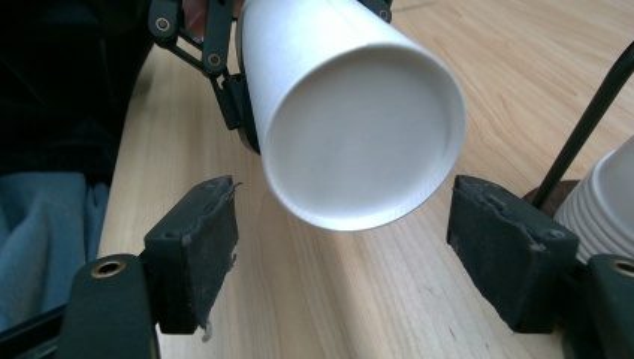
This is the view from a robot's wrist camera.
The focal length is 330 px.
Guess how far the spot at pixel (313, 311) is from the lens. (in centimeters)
The spot at pixel (313, 311) appears at a camera distance of 18.8cm.
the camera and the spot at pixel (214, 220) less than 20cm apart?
Yes.
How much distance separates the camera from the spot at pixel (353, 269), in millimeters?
The estimated depth of the spot at pixel (353, 269) from the camera is 202mm.
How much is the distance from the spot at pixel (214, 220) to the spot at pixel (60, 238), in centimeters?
The Euclidean distance from the spot at pixel (214, 220) to the spot at pixel (60, 238) measures 20.4cm.
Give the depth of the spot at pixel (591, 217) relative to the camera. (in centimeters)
The spot at pixel (591, 217) sits 15.6cm from the camera.
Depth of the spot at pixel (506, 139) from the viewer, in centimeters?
The spot at pixel (506, 139) has a depth from the camera of 25.8cm.
